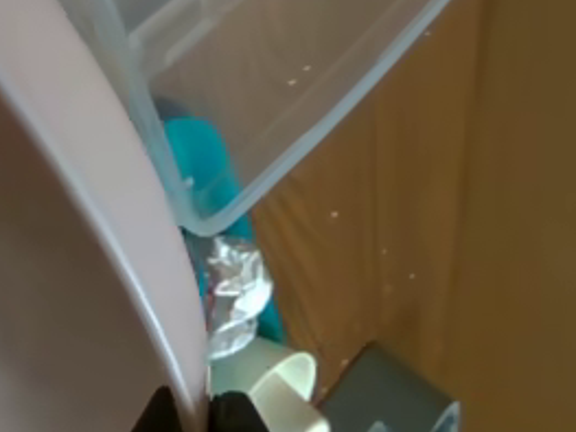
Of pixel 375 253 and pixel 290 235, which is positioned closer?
pixel 290 235

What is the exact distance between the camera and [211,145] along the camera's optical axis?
0.379 meters

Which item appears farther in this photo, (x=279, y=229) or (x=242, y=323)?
(x=279, y=229)

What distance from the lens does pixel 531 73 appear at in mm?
656

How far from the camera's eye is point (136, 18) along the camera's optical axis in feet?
1.021

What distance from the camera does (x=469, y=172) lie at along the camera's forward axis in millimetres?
796

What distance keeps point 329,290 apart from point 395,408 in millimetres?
192

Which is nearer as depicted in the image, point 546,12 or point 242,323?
point 242,323

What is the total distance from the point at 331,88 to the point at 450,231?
22.85 inches

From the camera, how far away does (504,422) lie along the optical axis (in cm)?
111.6

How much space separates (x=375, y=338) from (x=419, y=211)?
16.0 centimetres

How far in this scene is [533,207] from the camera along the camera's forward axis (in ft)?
2.529

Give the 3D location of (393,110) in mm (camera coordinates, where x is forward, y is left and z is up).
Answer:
(581, -83, 85)

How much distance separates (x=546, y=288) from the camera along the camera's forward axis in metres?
0.842

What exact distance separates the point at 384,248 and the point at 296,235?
0.177 metres

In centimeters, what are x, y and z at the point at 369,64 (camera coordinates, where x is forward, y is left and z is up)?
(29.1, -3.2, 6.1)

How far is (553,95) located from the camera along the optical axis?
2.162 ft

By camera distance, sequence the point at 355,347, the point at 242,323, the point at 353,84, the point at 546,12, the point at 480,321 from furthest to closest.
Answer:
1. the point at 480,321
2. the point at 355,347
3. the point at 546,12
4. the point at 242,323
5. the point at 353,84

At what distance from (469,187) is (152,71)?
0.550 metres

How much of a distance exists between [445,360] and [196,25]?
34.01 inches

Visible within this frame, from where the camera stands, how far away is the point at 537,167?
72.8cm

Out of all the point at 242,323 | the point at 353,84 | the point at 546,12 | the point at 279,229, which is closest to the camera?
the point at 353,84

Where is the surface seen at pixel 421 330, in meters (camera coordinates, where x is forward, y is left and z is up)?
(0.932, -0.164, -0.141)
